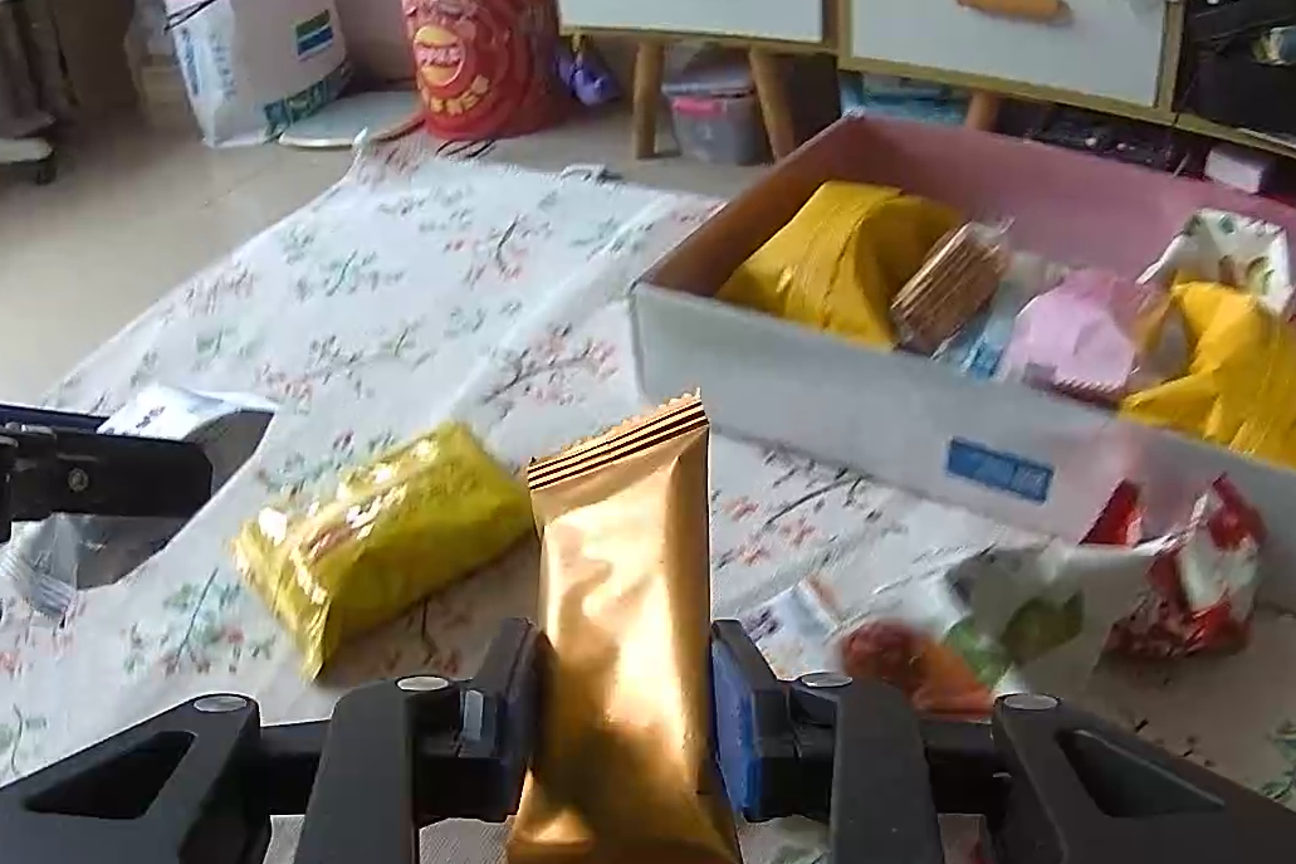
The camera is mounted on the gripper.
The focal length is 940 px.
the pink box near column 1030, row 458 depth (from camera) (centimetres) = 24
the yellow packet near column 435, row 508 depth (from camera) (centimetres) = 26
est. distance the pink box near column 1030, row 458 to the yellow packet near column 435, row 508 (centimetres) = 17
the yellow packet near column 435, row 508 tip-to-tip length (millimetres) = 81
